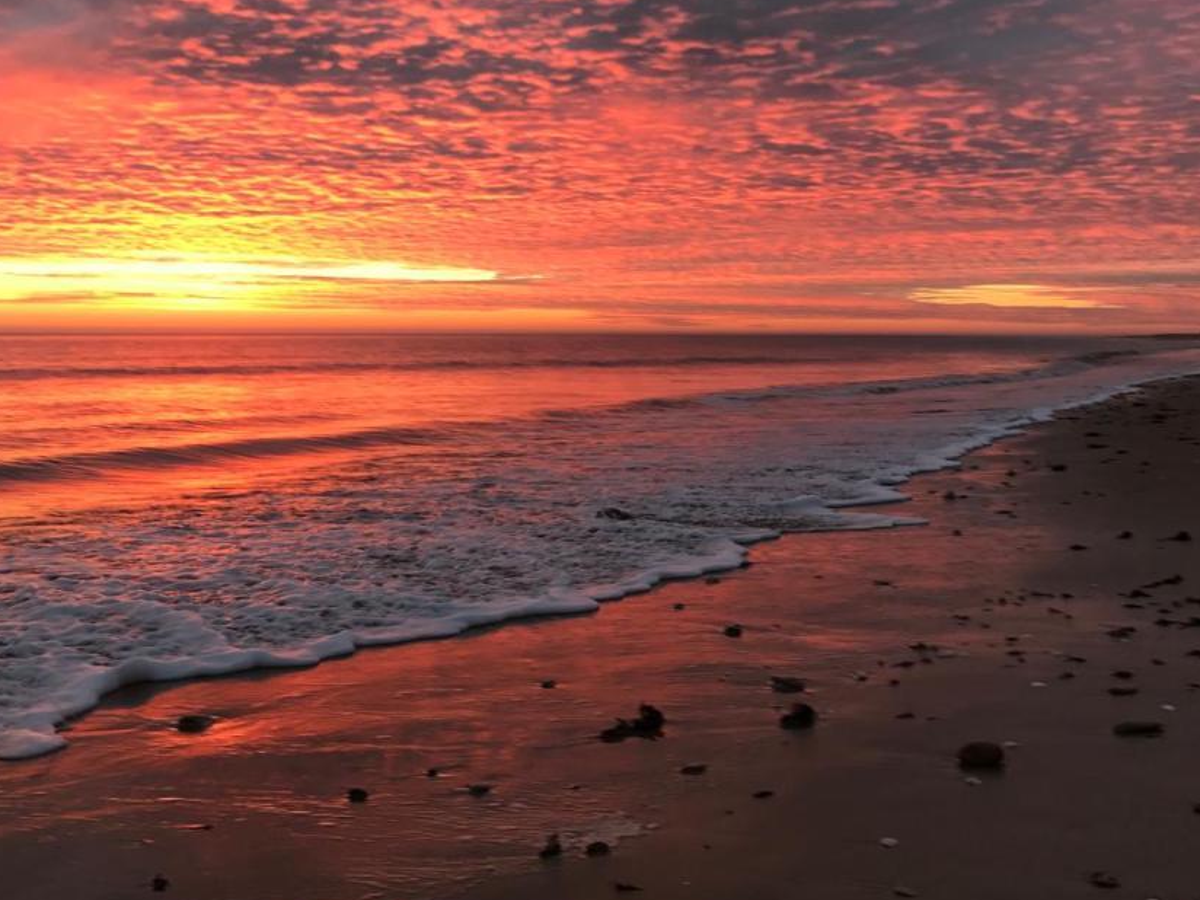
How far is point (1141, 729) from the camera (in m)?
6.11
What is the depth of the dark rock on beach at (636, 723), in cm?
653.9
